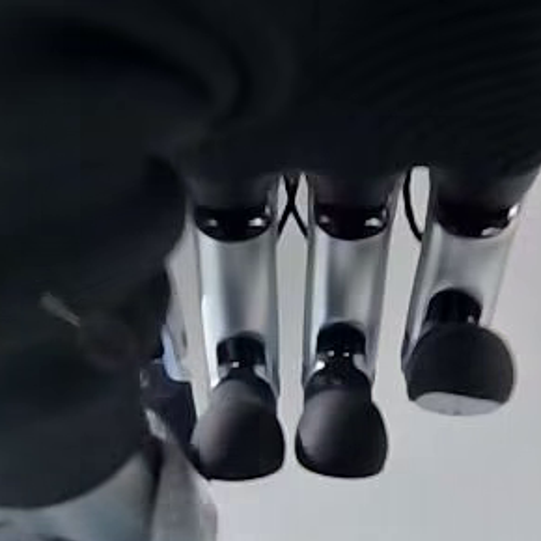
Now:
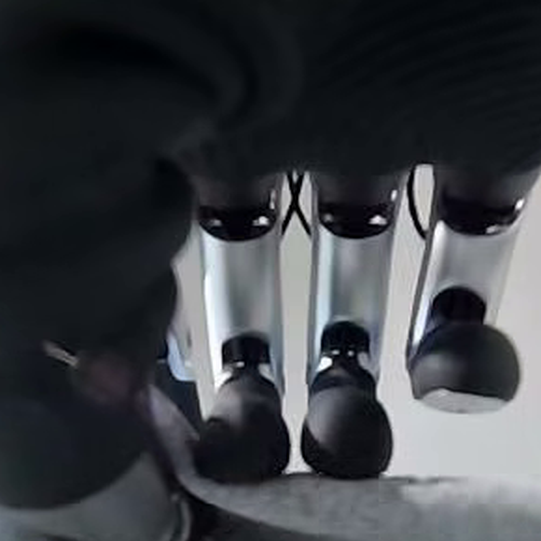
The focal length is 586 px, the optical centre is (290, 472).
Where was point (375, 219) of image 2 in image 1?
on the gripper
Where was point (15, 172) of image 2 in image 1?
on the gripper
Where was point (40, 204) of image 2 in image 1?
on the gripper
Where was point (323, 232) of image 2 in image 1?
on the gripper
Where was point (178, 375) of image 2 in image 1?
on the gripper
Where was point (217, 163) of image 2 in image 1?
on the gripper
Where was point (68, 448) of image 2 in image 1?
on the gripper
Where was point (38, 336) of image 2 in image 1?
on the gripper
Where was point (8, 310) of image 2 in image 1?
on the gripper
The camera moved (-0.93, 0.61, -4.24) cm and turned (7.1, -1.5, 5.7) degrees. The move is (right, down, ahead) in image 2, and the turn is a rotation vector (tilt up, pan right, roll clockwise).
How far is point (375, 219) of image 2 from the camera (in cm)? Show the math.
In image 1: it moves with the camera, so can't triangulate
Estimated depth ≈ 12.3 cm
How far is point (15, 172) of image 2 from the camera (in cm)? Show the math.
In image 1: it moves with the camera, so can't triangulate
Estimated depth ≈ 5.1 cm
